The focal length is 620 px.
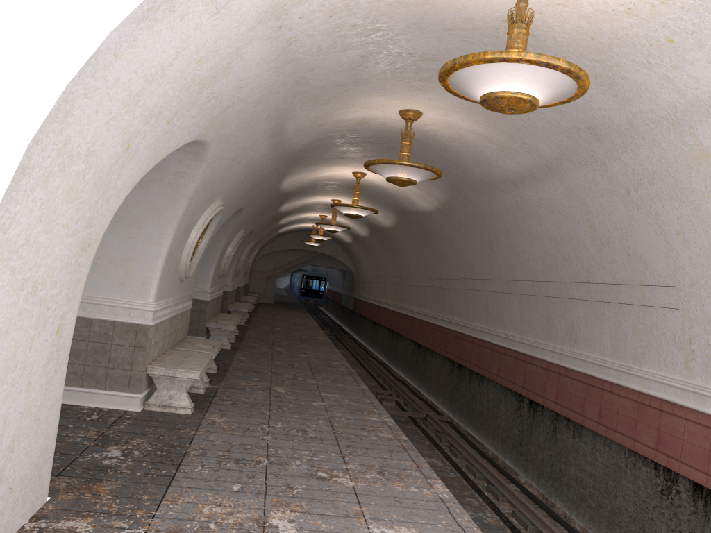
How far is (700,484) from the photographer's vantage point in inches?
238

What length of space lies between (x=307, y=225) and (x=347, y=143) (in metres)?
17.4

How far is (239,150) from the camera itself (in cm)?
701

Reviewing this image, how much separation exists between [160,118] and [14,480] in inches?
94.0

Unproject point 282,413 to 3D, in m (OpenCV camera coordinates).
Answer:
(-0.92, 1.86, 7.79)

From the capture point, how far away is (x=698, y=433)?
602cm

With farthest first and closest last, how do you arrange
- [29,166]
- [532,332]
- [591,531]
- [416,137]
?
[532,332], [416,137], [591,531], [29,166]

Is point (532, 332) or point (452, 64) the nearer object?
point (452, 64)

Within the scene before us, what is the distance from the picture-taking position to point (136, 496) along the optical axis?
4492 mm

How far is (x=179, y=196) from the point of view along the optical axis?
6.63 meters

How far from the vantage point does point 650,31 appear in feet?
14.6

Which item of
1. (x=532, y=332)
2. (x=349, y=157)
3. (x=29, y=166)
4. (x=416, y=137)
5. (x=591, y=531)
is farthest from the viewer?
(x=349, y=157)

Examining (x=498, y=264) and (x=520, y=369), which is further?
(x=498, y=264)

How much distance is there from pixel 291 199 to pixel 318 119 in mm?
8242

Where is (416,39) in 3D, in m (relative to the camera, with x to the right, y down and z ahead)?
(0.54, -2.00, 5.41)

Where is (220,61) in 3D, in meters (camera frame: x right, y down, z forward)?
(-0.91, -1.38, 4.14)

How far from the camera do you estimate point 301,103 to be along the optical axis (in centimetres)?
662

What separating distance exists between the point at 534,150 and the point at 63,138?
5785mm

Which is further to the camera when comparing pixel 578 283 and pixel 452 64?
pixel 578 283

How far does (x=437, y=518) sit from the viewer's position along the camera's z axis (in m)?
4.87

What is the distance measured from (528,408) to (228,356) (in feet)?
18.7

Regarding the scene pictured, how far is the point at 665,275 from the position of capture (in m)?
6.51

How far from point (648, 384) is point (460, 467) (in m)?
4.21
